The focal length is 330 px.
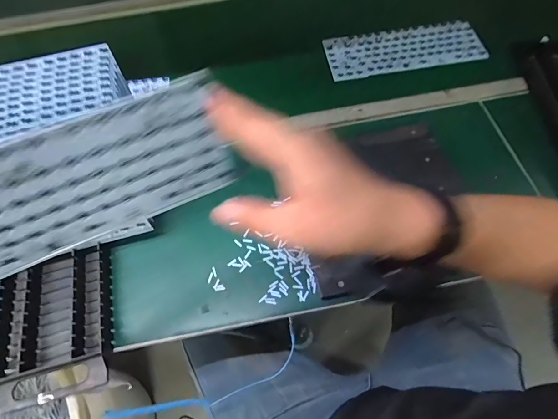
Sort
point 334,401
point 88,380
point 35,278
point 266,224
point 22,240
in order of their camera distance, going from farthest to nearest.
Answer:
point 334,401
point 35,278
point 88,380
point 22,240
point 266,224

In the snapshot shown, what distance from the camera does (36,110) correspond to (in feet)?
1.442

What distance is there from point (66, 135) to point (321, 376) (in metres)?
0.530

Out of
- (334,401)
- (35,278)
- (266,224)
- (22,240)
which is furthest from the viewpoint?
(334,401)

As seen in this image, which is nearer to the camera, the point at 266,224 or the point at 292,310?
the point at 266,224

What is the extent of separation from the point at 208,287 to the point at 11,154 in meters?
0.307

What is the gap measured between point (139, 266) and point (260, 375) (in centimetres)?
28.0

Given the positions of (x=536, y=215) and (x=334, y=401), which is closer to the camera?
(x=536, y=215)

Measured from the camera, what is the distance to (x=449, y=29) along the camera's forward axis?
0.697m

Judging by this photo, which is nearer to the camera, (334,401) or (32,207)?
(32,207)

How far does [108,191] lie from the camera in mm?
263

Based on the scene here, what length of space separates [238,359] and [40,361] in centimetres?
29.5

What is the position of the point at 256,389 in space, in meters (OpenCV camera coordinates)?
(-0.037, 0.289, 0.533)

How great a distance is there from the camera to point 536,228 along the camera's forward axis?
0.949 ft

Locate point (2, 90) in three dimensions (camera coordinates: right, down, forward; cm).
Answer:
(-38.7, -16.6, 46.3)

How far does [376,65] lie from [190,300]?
55.6cm

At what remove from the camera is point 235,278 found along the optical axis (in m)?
0.470

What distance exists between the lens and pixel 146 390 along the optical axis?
104.9cm

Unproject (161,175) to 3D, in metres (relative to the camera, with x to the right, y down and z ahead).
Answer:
(-0.098, -0.029, 0.276)

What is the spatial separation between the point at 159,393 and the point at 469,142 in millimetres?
1110

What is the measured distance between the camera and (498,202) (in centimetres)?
29.1

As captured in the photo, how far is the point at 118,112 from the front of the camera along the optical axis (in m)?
0.217

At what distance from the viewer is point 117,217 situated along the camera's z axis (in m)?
0.293
